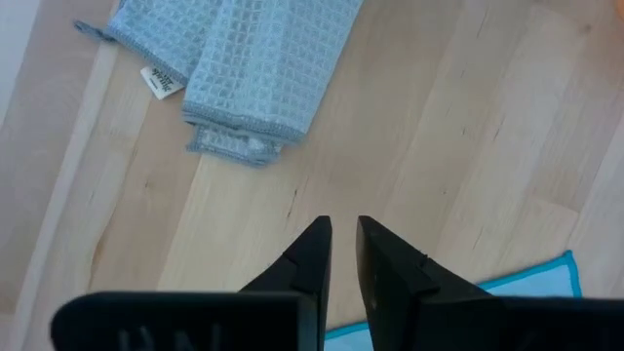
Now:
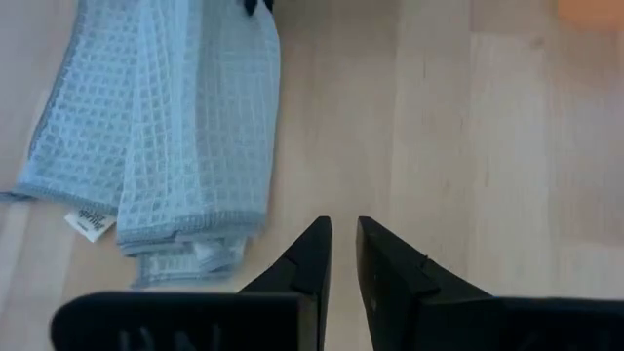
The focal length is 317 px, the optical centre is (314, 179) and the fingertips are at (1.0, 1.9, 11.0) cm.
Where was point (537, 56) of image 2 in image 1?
[580, 41]
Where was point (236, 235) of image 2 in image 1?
[281, 141]
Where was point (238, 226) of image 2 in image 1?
[286, 138]
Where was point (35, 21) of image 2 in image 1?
out of view
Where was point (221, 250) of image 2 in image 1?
[270, 148]
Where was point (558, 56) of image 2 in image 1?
[597, 46]
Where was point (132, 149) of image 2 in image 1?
[216, 35]
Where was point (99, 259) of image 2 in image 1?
[164, 117]
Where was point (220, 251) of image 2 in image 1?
[269, 148]
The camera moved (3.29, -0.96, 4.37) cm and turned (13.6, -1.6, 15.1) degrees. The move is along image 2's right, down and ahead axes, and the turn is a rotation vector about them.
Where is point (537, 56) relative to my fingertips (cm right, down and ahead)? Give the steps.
Same point in image 1: (580, 41)
Lens distortion: small
With the camera's turn undone = (580, 41) rotated by (-13.6, 1.6, -15.1) degrees = (537, 62)
Disparity in y = 62 − 56 = 6 px, too small to triangulate
Depth ≈ 20.3 cm
Right of the camera ≈ 14.5 cm
Down from the camera ≈ -8.0 cm
From the fingertips = (right, down, depth) − fingertips = (14.5, -8.0, 20.3) − (1.0, 1.9, 11.0) = (13.5, -9.9, 9.3) cm
Would closing now pinch that exact spot? no
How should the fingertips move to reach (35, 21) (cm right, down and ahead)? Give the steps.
Same point in image 1: out of view, so can't triangulate
Depth ≈ 21.7 cm
Right of the camera ≈ -19.4 cm
Down from the camera ≈ -10.9 cm
From the fingertips = (right, down, depth) − fingertips = (-19.4, -10.9, 21.7) − (1.0, 1.9, 11.0) = (-20.4, -12.8, 10.7) cm
Would closing now pinch that exact spot? no
